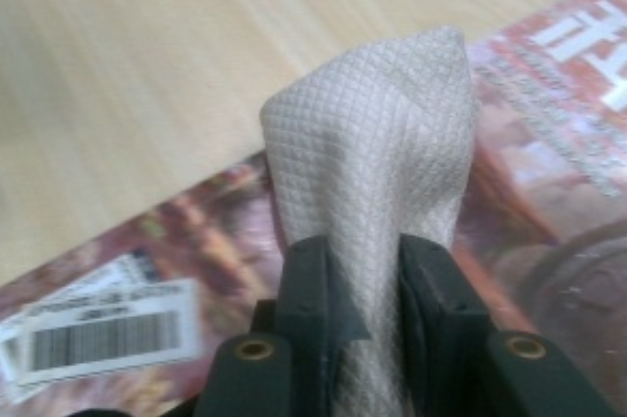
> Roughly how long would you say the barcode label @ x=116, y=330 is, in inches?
I'd guess 1.5 in.
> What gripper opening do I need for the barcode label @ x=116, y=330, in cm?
Approximately 1.8 cm.
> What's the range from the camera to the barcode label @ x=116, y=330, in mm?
About 107 mm from the camera.
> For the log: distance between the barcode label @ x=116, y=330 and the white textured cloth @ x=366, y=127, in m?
About 0.073 m apart.
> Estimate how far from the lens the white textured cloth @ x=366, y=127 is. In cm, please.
About 8.8 cm.
